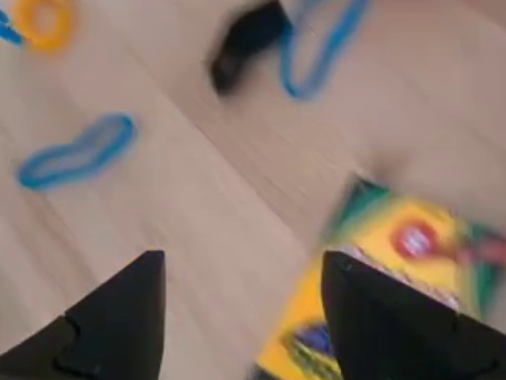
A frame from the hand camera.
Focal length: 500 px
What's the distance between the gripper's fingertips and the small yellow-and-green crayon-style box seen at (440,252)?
about 13.2 cm

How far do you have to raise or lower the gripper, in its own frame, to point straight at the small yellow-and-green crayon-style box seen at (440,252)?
down by 4.3 cm

